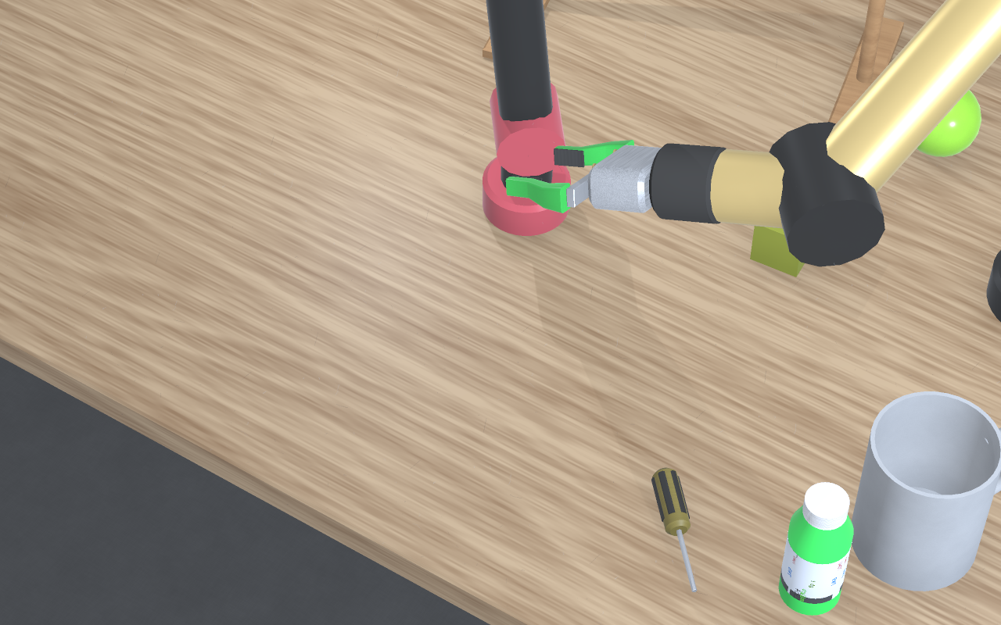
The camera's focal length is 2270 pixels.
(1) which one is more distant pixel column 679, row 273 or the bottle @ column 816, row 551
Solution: pixel column 679, row 273
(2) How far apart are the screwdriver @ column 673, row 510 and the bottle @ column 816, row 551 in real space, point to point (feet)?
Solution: 0.4
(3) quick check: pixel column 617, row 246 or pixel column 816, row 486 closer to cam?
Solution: pixel column 816, row 486
